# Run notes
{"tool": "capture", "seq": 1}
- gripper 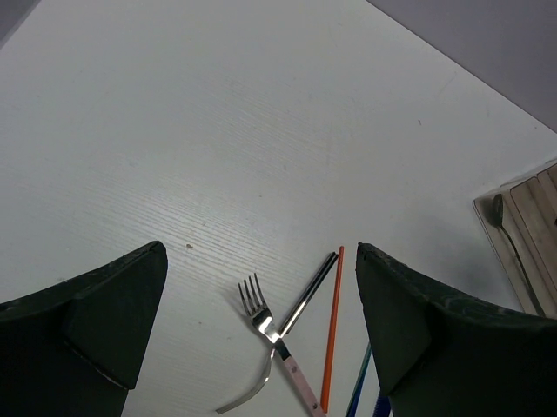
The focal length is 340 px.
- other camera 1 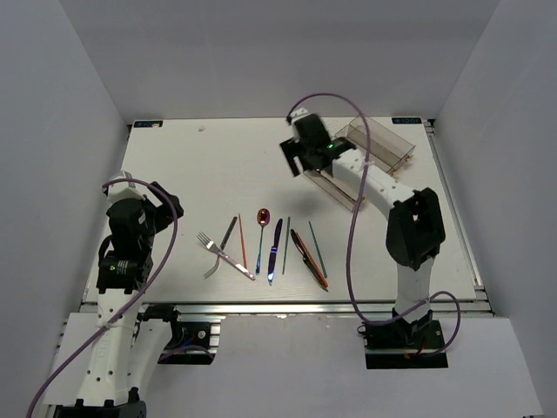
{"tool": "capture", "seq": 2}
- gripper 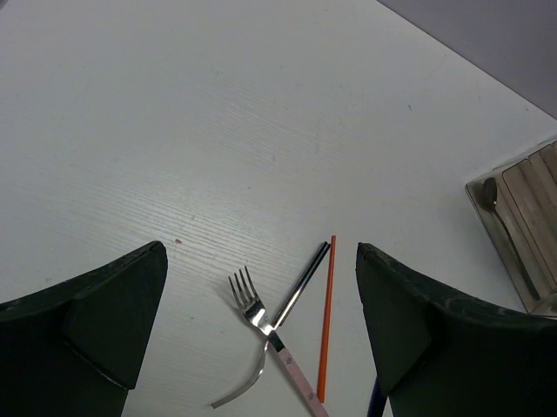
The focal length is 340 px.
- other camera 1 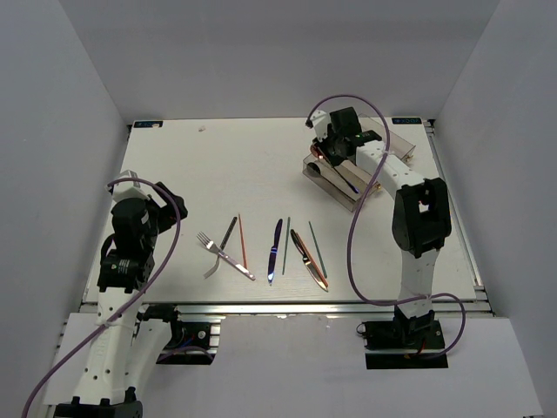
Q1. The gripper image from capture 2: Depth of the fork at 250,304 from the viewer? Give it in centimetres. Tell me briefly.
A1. Estimated at 36.1 cm.

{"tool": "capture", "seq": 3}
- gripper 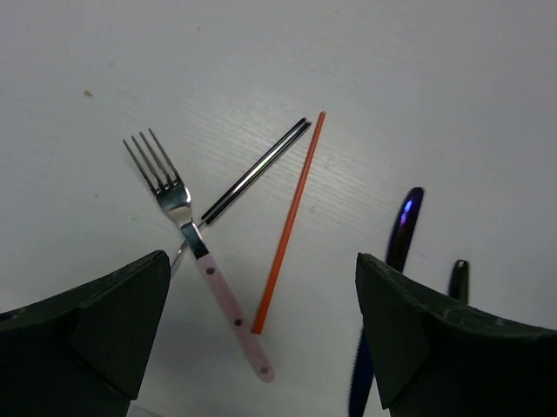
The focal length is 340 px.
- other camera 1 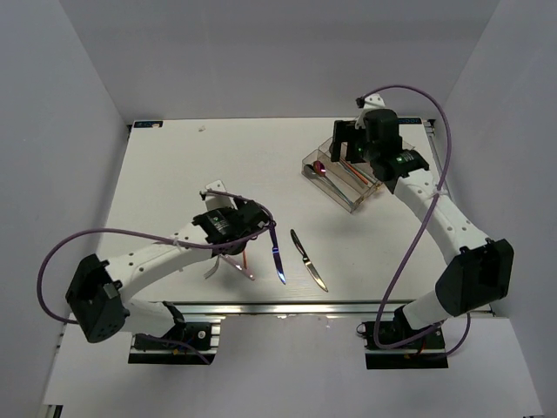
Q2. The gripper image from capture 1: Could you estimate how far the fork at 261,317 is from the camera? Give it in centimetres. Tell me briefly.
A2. 36.4 cm from the camera.

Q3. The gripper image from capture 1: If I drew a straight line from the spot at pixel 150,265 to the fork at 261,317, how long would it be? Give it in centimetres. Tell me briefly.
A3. approx 25.3 cm

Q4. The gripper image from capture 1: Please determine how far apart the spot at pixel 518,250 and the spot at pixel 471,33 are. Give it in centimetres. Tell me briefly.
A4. My estimate is 36.5 cm.

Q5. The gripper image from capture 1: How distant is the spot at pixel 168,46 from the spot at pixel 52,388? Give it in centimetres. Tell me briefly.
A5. I get 41.6 cm.

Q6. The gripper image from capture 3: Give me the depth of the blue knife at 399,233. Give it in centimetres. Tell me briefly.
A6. Roughly 29.2 cm from the viewpoint.

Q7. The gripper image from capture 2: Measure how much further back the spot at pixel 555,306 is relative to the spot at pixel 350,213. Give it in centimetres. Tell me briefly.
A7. It's 7.6 cm deeper.

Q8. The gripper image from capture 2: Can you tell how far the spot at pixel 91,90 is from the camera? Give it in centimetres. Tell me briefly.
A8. Depth: 35.9 cm.

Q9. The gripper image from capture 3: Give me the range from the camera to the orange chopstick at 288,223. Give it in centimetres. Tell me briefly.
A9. That's 28.1 cm.

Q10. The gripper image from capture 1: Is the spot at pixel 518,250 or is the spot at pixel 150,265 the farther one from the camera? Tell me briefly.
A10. The spot at pixel 518,250 is further.

